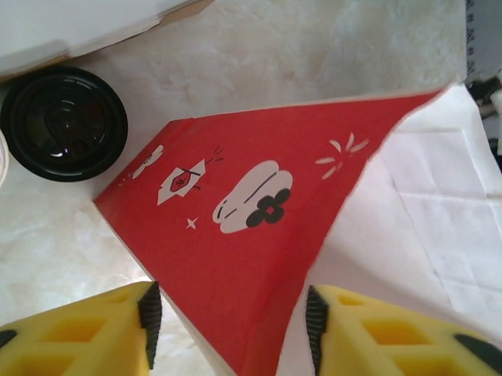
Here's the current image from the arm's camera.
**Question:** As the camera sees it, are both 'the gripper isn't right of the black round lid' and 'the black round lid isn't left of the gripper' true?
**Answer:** No.

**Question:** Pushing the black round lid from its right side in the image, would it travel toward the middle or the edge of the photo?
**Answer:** The edge.

